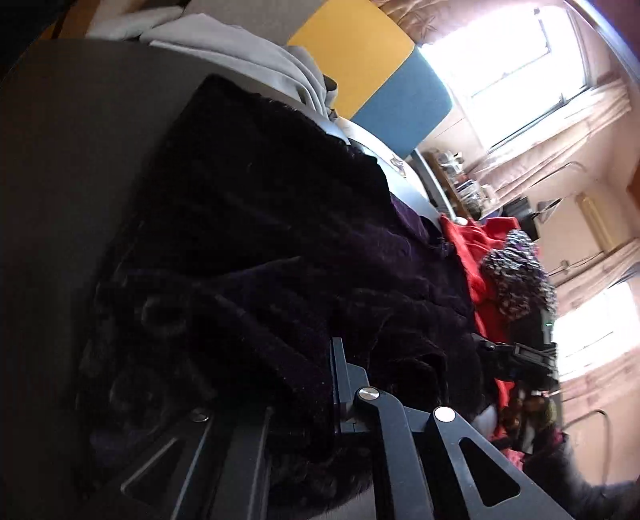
Query: Going by depth from the camera, is point (x=202, y=167) the nearer one relative to point (x=353, y=156)? Answer in JSON.
Result: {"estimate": true}
Query: Depth estimate for point (x=130, y=353), please. Answer in centimeters. Answer in JSON.
Result: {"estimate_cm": 7.3}
Query: depth from camera for point (x=359, y=274)
Answer in centimeters. Answer in JSON.
Result: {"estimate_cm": 17.3}
Query: Find the distance between point (x=422, y=152) and the camera. Answer in centimeters. Answer in JSON.
Result: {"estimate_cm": 132.5}
Query: Is point (x=410, y=106) farther from the camera than point (x=358, y=334), or is it the other way around? Answer in JSON.
Result: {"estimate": "point (x=410, y=106)"}
Query: Point (x=353, y=156) and point (x=130, y=353): distance? Answer in centimeters. Answer in JSON.
Result: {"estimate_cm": 19.8}
